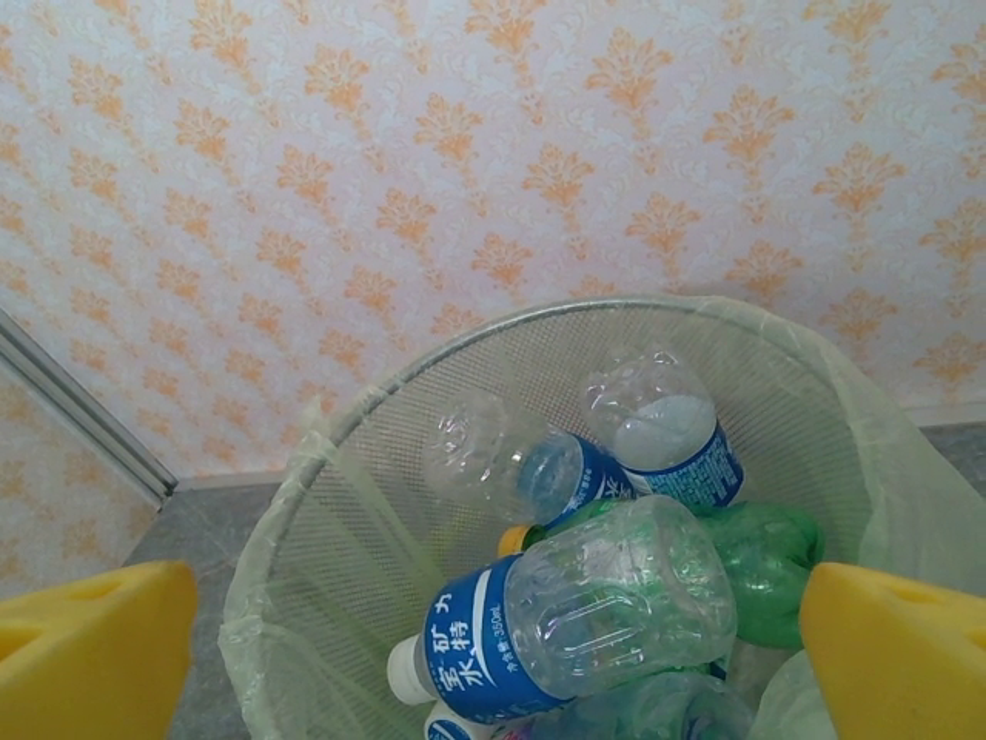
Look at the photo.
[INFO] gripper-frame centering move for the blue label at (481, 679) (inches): 0.3 left; 5.7 down
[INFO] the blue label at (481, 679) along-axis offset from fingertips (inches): 3.6
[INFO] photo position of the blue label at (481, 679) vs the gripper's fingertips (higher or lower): lower
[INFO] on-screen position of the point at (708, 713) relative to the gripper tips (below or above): below
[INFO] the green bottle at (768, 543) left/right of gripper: right
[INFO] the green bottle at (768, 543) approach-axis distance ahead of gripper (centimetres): 13.8
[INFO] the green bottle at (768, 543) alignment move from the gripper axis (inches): 4.7 right; 4.6 down
